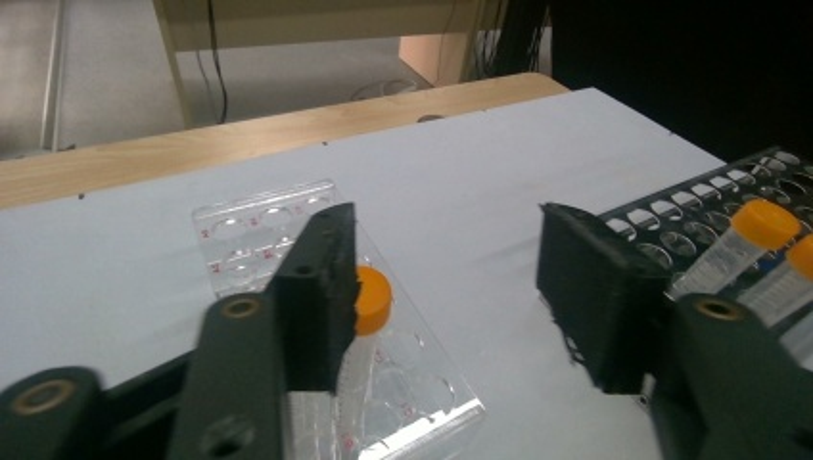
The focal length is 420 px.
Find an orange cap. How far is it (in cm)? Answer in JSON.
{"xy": [764, 223], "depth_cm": 17.0}
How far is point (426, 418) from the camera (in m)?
0.153
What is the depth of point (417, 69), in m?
2.164
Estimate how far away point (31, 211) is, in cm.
29.7
